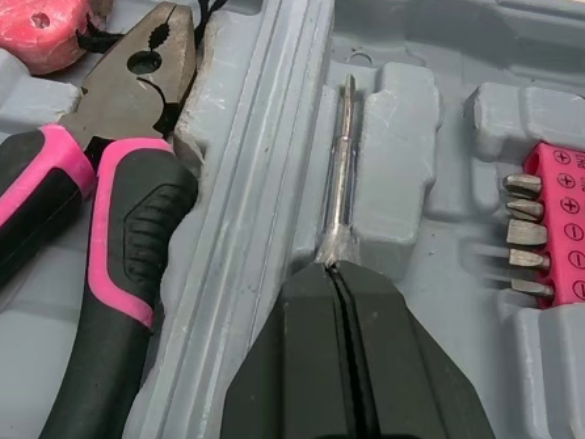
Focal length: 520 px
I'd like the distance from the camera to the thin metal shaft located at (339, 169).
12.9 cm
Camera distance of the point at (240, 338)?
10.0 cm
In terms of depth, which comes first from the camera: the point at (314, 266) or the pink bit strip located at (568, 223)?
the point at (314, 266)
